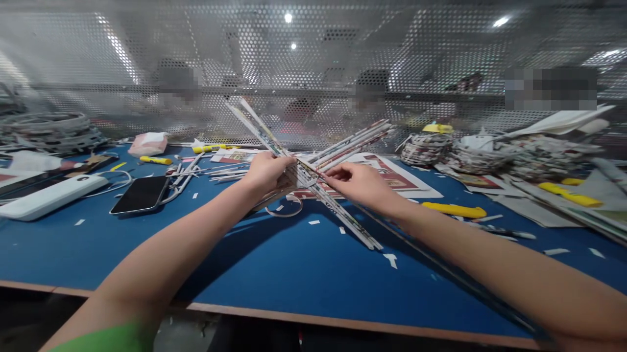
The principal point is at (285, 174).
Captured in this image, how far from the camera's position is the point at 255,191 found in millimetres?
219

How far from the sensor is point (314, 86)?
413.5cm

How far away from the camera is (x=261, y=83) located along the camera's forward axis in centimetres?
359.6

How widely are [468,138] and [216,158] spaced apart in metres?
0.861

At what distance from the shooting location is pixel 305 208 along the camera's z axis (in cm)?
35.5

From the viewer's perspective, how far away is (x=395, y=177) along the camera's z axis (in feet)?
1.620

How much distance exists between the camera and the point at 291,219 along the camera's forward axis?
12.77 inches

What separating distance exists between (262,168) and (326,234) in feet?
0.662

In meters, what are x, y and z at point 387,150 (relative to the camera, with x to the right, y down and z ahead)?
(0.462, -0.143, 0.719)

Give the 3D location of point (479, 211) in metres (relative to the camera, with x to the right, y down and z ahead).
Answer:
(0.435, 0.110, 0.355)

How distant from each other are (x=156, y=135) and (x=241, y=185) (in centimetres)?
58.7

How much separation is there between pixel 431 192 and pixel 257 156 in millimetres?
482

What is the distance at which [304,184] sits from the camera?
27.4 centimetres

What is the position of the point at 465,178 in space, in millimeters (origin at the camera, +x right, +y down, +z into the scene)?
(577, 17, 507)

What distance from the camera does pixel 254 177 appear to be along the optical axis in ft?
0.716

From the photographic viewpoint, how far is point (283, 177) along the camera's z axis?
0.925 feet
